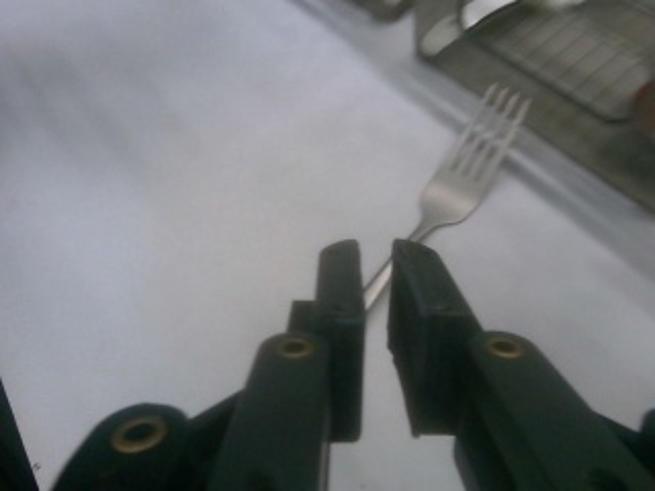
- The spot at pixel [539, 203] further away than the spot at pixel [369, 455]?
a) Yes
b) No
- a
- The spot at pixel [482, 309] further away than the spot at pixel [297, 154]?
a) No
b) Yes
- a
- Can you tell how far the spot at pixel [506, 221] is from the camera?
a) 0.189 meters
b) 0.124 meters
c) 0.440 meters
d) 0.289 meters
- a
- how far away is the spot at pixel [326, 238] from the camera in this shot
a) 0.712 meters
b) 0.377 meters
c) 0.200 meters
- c
- Depth to the spot at pixel [441, 195], please.
a) 0.104 meters
b) 0.054 meters
c) 0.386 meters
d) 0.200 meters
- d
- Based on this photo, what's the distance between the spot at pixel [441, 195] and the spot at pixel [482, 309]?
a) 0.080 meters
b) 0.055 meters
- b
- Now find how far the spot at pixel [539, 203] is from the spot at pixel [297, 154].
a) 0.057 meters
b) 0.115 meters
c) 0.232 meters
- b
